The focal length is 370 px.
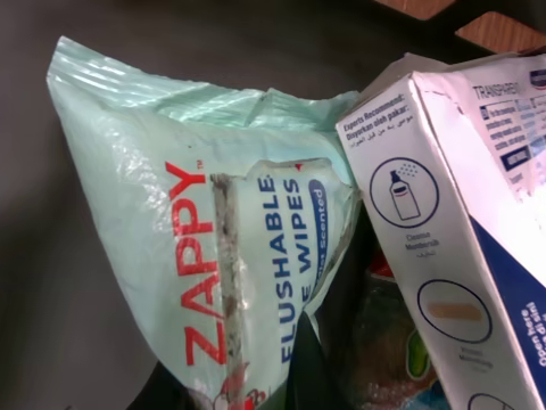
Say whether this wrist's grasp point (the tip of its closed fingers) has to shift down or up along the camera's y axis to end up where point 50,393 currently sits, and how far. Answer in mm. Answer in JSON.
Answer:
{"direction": "down", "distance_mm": 21}

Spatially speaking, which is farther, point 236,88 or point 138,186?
point 236,88

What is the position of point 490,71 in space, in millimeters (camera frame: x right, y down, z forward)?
(64, -40, 114)

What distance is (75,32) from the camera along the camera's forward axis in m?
0.097

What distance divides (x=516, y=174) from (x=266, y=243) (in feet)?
0.242

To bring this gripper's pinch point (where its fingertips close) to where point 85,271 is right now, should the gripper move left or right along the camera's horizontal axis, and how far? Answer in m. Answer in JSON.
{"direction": "left", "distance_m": 0.046}

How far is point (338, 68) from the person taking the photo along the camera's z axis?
0.124 m

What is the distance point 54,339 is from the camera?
0.332 feet

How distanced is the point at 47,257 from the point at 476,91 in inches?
5.10

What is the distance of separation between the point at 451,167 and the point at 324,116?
0.039 meters

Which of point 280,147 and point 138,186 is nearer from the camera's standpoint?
point 138,186

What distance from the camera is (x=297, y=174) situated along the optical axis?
94mm

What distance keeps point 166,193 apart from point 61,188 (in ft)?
0.135

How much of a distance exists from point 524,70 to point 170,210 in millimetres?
109

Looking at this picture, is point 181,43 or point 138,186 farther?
point 181,43

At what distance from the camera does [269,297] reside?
3.12 inches

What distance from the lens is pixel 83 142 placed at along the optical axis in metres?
0.081

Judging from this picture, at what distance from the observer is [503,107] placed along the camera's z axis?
0.360 feet

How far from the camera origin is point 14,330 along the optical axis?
97 millimetres

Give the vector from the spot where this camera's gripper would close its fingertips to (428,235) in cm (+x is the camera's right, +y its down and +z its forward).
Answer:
(4.9, -2.6, 0.5)

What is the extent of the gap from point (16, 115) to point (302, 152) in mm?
78

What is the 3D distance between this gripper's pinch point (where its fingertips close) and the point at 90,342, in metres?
0.047

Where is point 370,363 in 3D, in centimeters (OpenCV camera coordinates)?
(3.3, 5.5, 12.9)

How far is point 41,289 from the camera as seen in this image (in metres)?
0.099

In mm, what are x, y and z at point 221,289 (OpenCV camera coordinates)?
(-11, 17, 76)
